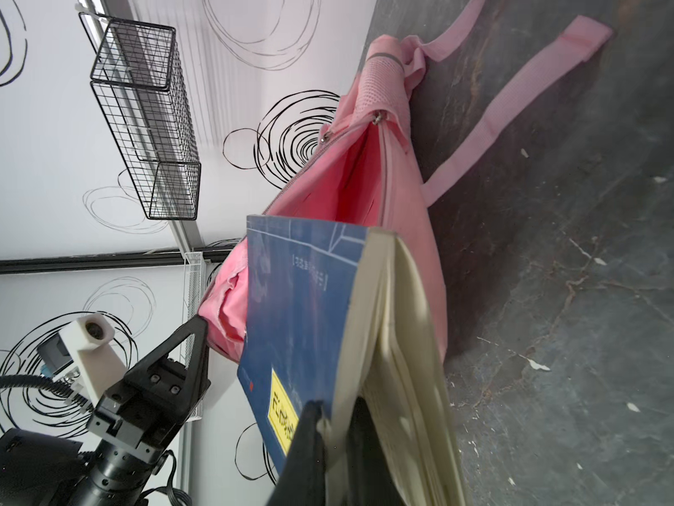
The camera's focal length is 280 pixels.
Query: I'd like the distance from the camera to pixel (29, 70). Tell me briefly.
Result: It's 47.2 cm away.
Query: How far away does pixel (385, 458) sit from the point where this was shot? Tell me briefly.
Result: 6.7 cm, roughly.
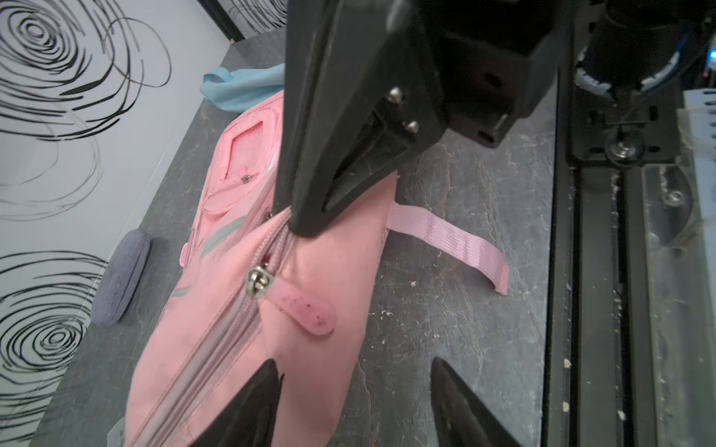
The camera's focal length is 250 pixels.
Query: I'd like the distance from the camera to pixel (238, 15). Tell me briefly.
Result: It's 65.8 cm away.
Query: How far away does pixel (600, 281) sit from the point where this was shot? Tell me briefly.
Result: 20.4 cm, roughly.
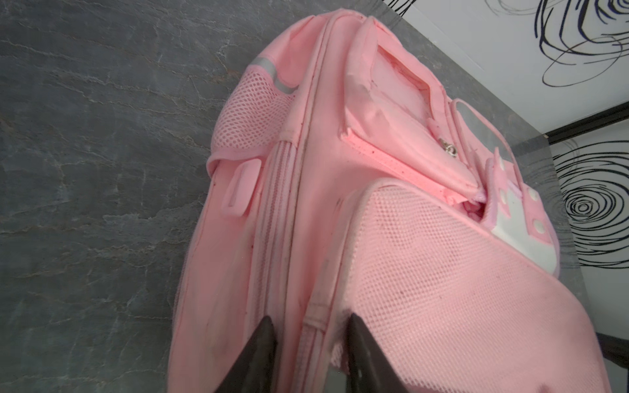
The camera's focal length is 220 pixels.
Query: I'd like the distance from the camera to pixel (391, 277). Tell me briefly.
Result: It's 10.4 cm away.
Query: How far away does pixel (449, 320) sit from the point where this was shot? Tell me briefly.
Result: 11.8 cm, roughly.
